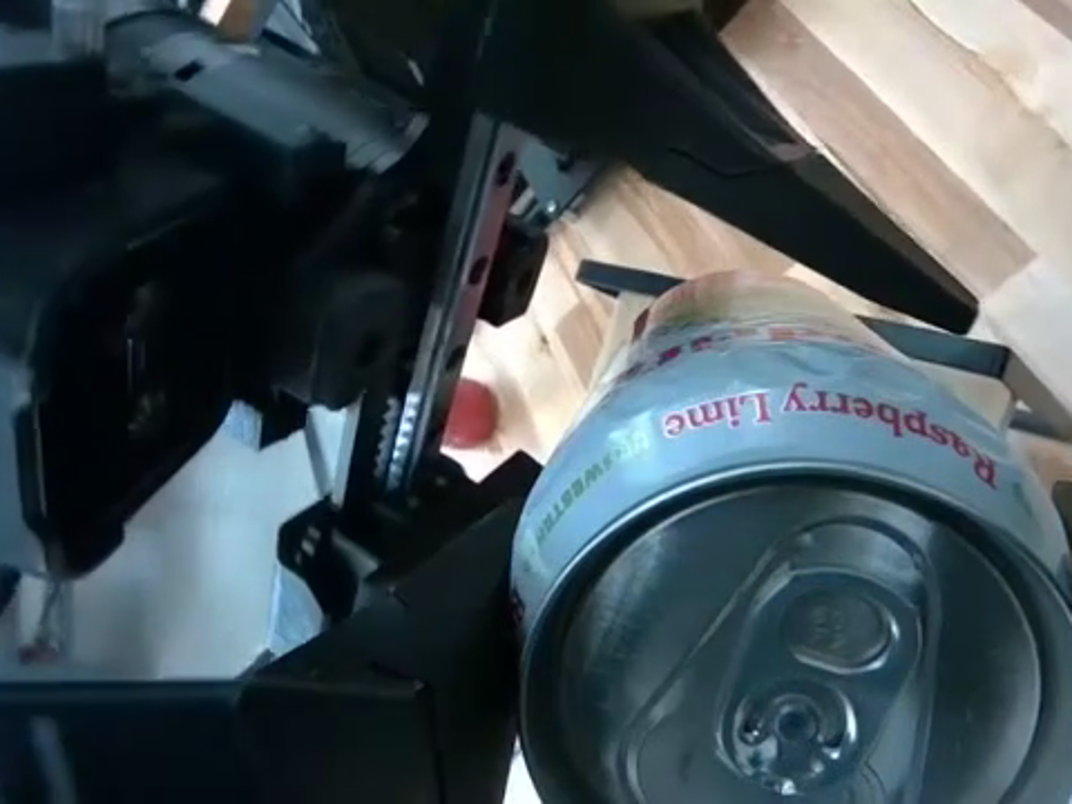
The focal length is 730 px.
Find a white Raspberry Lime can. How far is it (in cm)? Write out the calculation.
Pixel: (807, 561)
Edge pixels: (517, 538), (1066, 538)
Span in pixels = 1066 - 517 = 549 px
Physical span: about 6.0 cm
Distance = focal length * physical span / span in pixels = 730 * 6.0 / 549 = 8.0 cm
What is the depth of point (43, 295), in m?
0.08
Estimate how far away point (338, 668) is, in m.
0.06
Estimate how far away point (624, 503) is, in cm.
7.3
